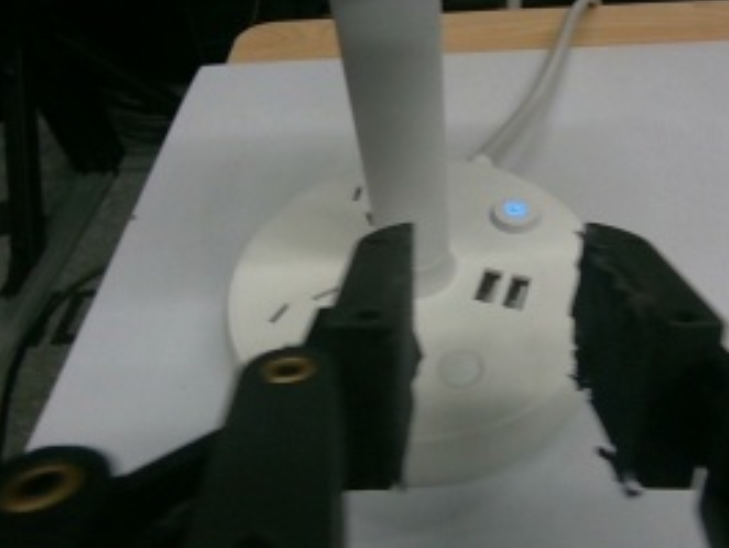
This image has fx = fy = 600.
lamp (x, y) ... (460,329)
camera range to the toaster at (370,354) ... Not found.
the point at (408,117) z distance from camera ... 135mm.
